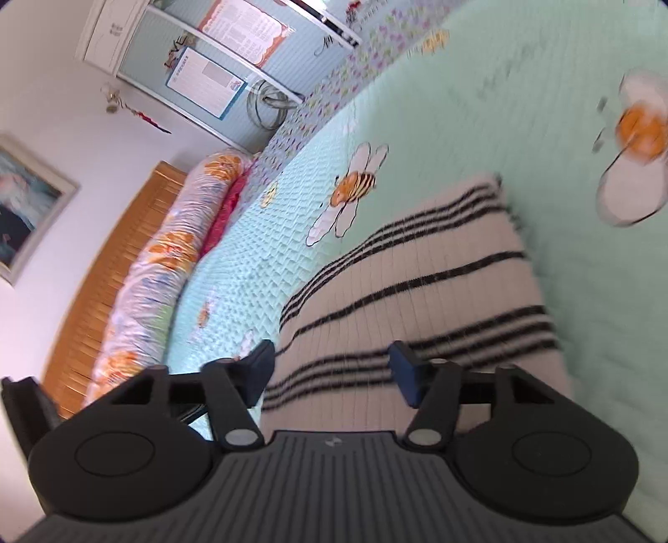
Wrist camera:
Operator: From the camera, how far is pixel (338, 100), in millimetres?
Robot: Close to 836 mm.
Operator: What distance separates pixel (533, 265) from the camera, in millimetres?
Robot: About 172 mm.
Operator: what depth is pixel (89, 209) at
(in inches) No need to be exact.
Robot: Maybe 55 in.
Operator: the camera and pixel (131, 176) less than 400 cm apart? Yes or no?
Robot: yes
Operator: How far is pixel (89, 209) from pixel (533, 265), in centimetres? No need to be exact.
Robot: Looks like 205 cm.
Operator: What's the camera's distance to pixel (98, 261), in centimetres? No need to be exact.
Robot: Maybe 123 cm.
